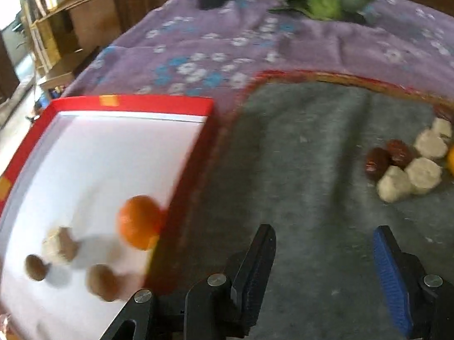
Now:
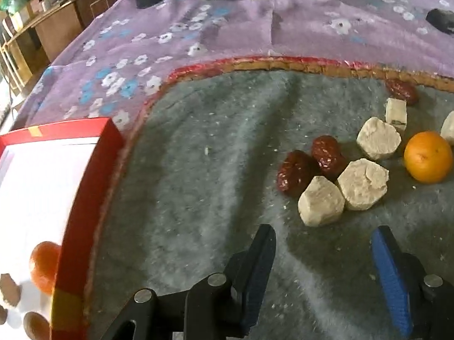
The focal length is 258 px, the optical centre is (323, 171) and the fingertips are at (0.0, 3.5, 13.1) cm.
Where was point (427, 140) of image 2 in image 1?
out of view
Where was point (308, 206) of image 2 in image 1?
[391, 185]
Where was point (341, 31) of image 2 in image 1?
[394, 60]
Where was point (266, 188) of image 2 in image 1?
[353, 172]
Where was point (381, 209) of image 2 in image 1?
[433, 195]
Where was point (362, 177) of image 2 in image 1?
[423, 169]
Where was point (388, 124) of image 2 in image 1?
[437, 136]
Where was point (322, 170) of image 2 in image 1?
[395, 162]
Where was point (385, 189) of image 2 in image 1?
[439, 179]
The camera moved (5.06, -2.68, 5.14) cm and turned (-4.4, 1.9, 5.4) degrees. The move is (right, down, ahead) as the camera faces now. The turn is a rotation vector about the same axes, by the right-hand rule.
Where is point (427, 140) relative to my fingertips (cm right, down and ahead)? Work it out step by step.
In image 1: out of view, so can't triangulate
Estimated depth ≈ 15.3 cm
Right of the camera ≈ 6.6 cm
Down from the camera ≈ -2.0 cm
From the fingertips = (right, down, depth) - fingertips = (6.6, -2.0, 15.3) - (0.0, 3.5, 13.1) = (6.6, -5.5, 2.2) cm
Between the fingers? no
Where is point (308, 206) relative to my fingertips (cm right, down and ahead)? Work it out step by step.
In image 1: (391, 185)
Lens distortion: small
Corrected for the turn = (391, 185) rotated by (4.4, -1.9, -5.4) degrees = (382, 159)
Parallax in x = 382 - 308 = 74 px
Pixels from centre = 382 - 323 = 59 px
Depth = (focal length * move right - pixels from centre * move ahead) / parallax = (258 * 5.06 - 59 * 5.14) / 74 = (1305.48 - 303.26) / 74 = 1002.22 / 74 = 13.5 cm
Right of the camera = (x - centre x) * depth / focal length = (308 - 323) * 13.5 / 258 = -0.8 cm
Down from the camera = (y - centre y) * depth / focal length = (206 - 171) * 13.5 / 258 = 1.8 cm
From the fingertips = (right, down, depth) - fingertips = (-0.8, 1.8, 13.5) - (0.0, 3.5, 13.1) = (-0.8, -1.7, 0.4) cm
Between the fingers? maybe
